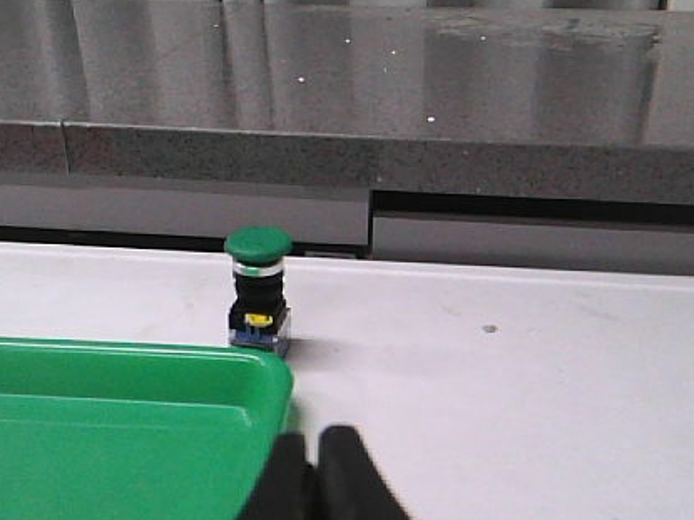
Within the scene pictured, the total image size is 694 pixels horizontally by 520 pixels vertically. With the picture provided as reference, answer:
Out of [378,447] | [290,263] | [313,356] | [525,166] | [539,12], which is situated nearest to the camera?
[378,447]

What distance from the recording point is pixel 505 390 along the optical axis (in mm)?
458

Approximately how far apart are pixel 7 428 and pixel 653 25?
856 millimetres

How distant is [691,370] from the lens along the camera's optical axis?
0.48 meters

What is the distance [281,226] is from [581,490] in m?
0.30

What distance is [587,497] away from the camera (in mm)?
380

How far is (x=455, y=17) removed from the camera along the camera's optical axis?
103.0 cm

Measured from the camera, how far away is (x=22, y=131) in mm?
595

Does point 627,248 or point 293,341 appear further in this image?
point 627,248

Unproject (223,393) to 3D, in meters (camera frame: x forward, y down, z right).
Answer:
(0.438, 0.072, -0.067)

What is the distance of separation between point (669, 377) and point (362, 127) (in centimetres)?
26.2

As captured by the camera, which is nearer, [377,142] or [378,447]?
[378,447]

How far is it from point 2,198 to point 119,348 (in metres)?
0.26

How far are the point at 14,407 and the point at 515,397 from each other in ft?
0.89

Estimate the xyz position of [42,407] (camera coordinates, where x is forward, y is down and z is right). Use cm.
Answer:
(43.7, 7.9, -16.4)

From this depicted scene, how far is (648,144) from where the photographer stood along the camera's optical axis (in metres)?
0.56

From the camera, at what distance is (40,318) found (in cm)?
52.6

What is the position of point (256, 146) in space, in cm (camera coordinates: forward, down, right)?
(57.8, -8.0, -6.4)

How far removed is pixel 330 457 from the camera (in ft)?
0.34

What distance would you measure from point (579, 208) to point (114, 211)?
1.131 ft

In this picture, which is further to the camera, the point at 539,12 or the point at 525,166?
the point at 539,12

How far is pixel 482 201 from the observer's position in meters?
0.60

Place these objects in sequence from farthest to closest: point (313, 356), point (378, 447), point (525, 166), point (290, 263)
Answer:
point (290, 263), point (525, 166), point (313, 356), point (378, 447)
